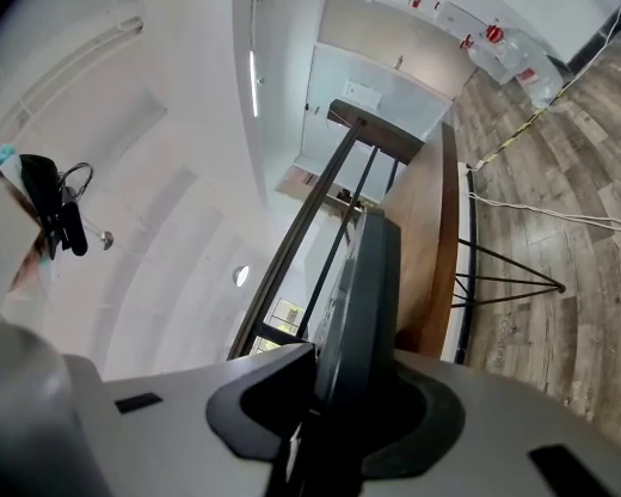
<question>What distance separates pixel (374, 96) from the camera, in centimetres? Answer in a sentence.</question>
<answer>Pixel (374, 96) has a depth from the camera of 237.1 cm.</answer>
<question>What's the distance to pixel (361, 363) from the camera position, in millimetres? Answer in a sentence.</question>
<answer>From where the picture was taken, pixel (361, 363) is about 63 mm away.</answer>
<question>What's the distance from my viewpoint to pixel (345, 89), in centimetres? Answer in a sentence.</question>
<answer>Pixel (345, 89) is at a depth of 247.6 cm.</answer>
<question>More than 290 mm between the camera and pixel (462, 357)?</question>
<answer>yes</answer>
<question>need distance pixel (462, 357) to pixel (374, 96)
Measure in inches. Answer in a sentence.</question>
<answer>The actual distance between pixel (462, 357) and pixel (374, 96) is close to 138.8 in.</answer>
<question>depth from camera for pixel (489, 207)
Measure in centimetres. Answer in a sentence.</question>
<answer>The estimated depth of pixel (489, 207) from the camera is 78.4 cm.</answer>
